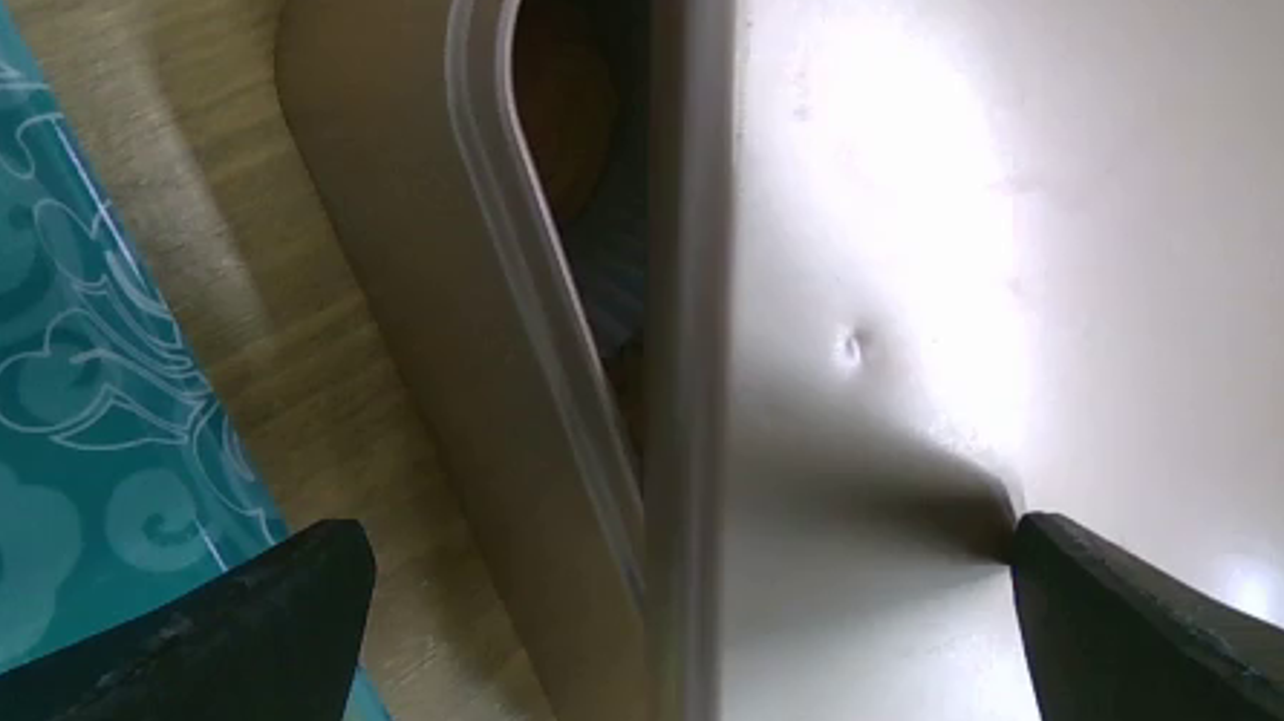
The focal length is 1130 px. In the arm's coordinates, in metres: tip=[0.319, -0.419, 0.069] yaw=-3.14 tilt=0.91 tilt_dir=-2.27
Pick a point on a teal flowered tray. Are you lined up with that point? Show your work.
Teal flowered tray: at (7, 462)
Spot straight below the gripper: (685, 546)
Offset right in the picture ≈ -0.069 m
Offset up in the picture ≈ 0.012 m
Picture right, in the arm's axes = (cos(yaw), sin(yaw)) = (cos(-3.14), sin(-3.14)) = (-1.000, -0.002)
Picture up, in the arm's axes = (-sin(yaw), cos(yaw)) = (0.002, -1.000)
Move = offset right · picture right + offset up · picture up = -0.069 · (-1.000, -0.002) + 0.012 · (0.002, -1.000) = (0.069, -0.012) m
Goal = tip + move = (0.319, -0.419) + (0.069, -0.012) = (0.388, -0.431) m
Length of the move = √(0.069² + (-0.012)²) = 0.070 m
Lined up (within 0.02 m)? 0.070 ≥ 0.02, so no
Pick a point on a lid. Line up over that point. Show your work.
Lid: at (1135, 99)
Spot straight below the gripper: (685, 546)
Offset right in the picture ≈ 0.038 m
Offset up in the picture ≈ 0.057 m
Picture right, in the arm's axes = (cos(yaw), sin(yaw)) = (cos(-3.14), sin(-3.14)) = (-1.000, -0.002)
Picture up, in the arm's axes = (-sin(yaw), cos(yaw)) = (0.002, -1.000)
Move = offset right · picture right + offset up · picture up = 0.038 · (-1.000, -0.002) + 0.057 · (0.002, -1.000) = (-0.038, -0.057) m
Goal = tip + move = (0.319, -0.419) + (-0.038, -0.057) = (0.281, -0.476) m
Length of the move = √((-0.038)² + (-0.057)²) = 0.069 m
Lined up before the move (within 0.02 m)? 0.069 ≥ 0.02, so no
